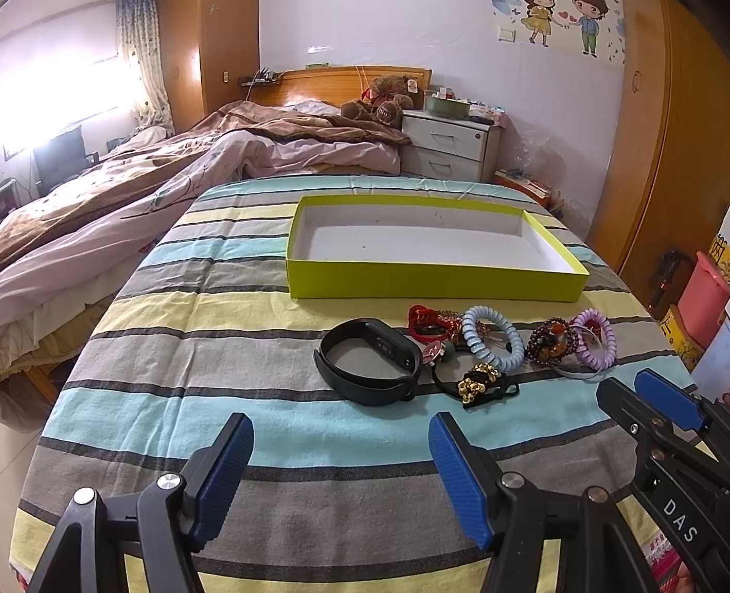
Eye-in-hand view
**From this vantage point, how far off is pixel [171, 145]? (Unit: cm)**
148.1 cm.

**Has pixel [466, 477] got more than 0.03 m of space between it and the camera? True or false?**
True.

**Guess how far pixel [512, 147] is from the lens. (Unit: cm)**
143.5 cm.

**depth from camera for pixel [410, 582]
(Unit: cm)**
9.3 cm.

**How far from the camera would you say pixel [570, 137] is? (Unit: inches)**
49.5 in.

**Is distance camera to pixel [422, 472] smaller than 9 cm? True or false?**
False.

